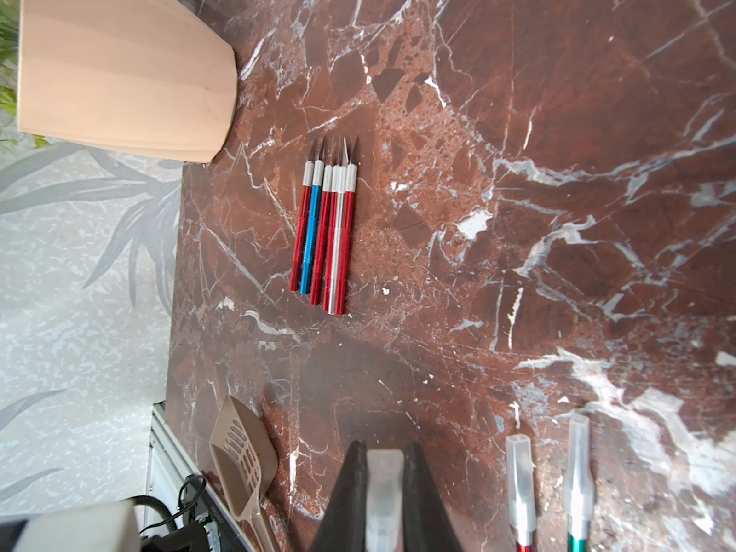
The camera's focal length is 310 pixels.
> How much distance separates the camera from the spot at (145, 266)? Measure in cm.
58.6 centimetres.
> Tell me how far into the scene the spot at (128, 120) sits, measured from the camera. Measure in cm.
34.5 centimetres.
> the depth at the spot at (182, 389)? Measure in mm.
517 millimetres.
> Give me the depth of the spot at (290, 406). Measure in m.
0.308 metres.
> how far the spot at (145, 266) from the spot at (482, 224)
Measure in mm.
623 millimetres.
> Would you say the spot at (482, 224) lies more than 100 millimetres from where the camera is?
Yes.
